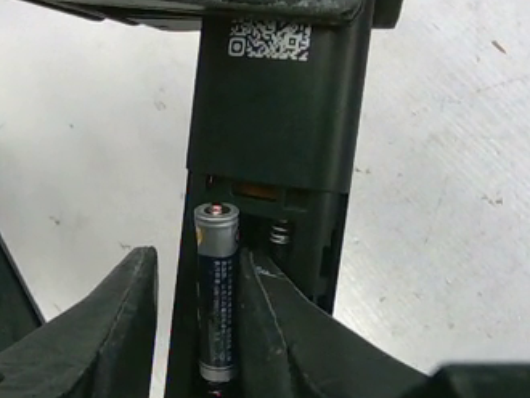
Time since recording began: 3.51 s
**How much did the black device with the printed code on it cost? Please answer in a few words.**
Can't tell from the photo

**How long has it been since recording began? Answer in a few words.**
3.51 s

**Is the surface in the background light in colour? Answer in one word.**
Yes

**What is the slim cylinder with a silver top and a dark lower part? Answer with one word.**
Battery

**how far to the spot at (285, 109) from the fingertips**
1.7 inches.

